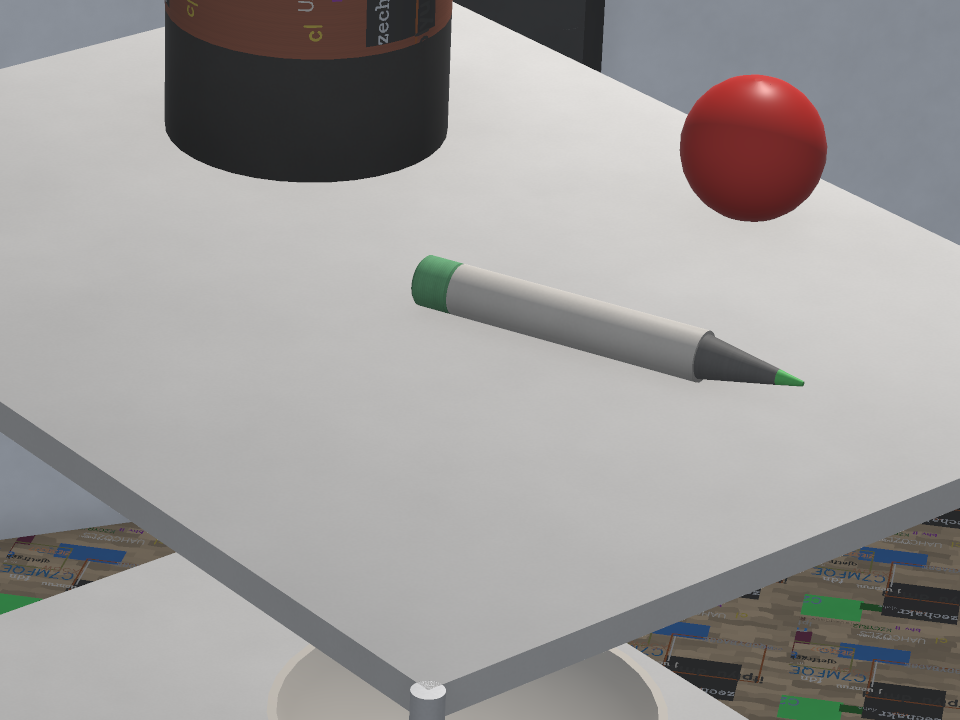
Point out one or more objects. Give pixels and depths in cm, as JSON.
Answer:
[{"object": "ball", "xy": [753, 148], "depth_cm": 113.3}]

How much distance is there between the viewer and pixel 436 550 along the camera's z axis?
3.201 ft

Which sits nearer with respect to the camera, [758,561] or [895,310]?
[758,561]

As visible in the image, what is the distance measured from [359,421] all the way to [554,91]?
238 millimetres

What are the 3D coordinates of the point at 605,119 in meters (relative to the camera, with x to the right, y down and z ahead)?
(0.039, -0.076, 1.225)

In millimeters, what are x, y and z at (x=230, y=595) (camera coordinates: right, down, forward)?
(-86, 81, 1348)

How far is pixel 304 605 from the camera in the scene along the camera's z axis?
3.113 ft

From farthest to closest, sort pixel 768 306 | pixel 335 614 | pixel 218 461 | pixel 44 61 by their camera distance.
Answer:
pixel 44 61 → pixel 768 306 → pixel 218 461 → pixel 335 614

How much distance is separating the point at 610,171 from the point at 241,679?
0.757 feet

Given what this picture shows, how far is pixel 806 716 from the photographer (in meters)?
3.649

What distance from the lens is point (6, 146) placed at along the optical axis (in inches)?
46.82

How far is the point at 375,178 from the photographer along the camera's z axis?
1.178 meters

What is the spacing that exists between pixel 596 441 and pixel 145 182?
20.5 cm

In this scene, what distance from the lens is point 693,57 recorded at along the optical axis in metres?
3.918

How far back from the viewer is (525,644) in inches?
36.86

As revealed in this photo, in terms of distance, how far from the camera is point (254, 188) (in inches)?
46.00

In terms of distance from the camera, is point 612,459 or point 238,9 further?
point 238,9

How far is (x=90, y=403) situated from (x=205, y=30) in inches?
6.58
